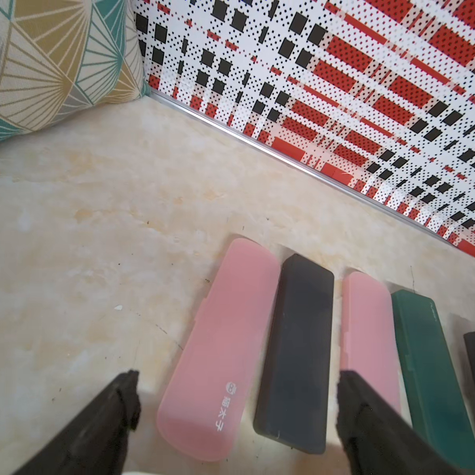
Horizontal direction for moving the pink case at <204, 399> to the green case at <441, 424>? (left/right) right
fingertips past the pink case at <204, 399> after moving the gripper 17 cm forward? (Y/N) Y
